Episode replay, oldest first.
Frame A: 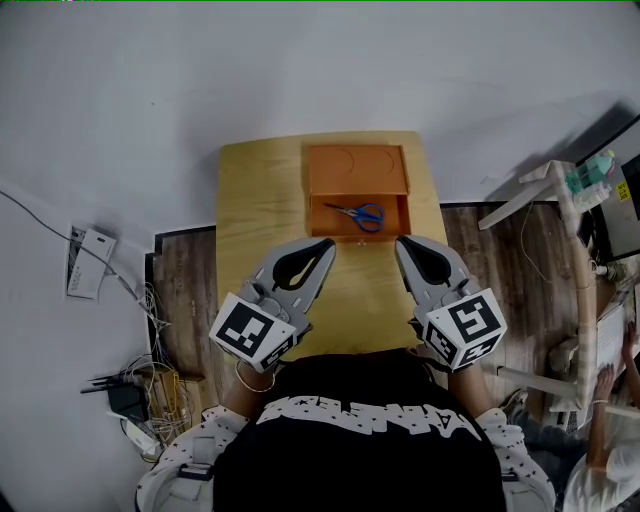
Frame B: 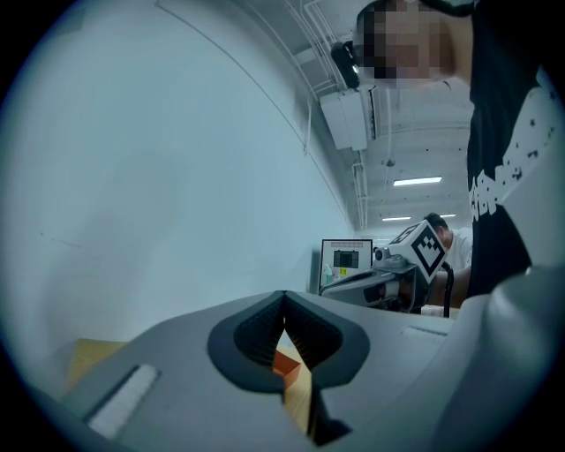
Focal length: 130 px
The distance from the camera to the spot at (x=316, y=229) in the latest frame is 139.0 cm.
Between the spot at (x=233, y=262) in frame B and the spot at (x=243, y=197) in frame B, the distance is 29.6 cm.
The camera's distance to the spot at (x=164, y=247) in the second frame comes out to 31.9 cm.
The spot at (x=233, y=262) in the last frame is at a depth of 52.9 cm.
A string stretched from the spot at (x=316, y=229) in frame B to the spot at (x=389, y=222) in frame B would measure 640.3 cm.
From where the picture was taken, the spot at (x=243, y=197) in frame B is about 59.8 cm away.
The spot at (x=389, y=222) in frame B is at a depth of 551.3 cm.
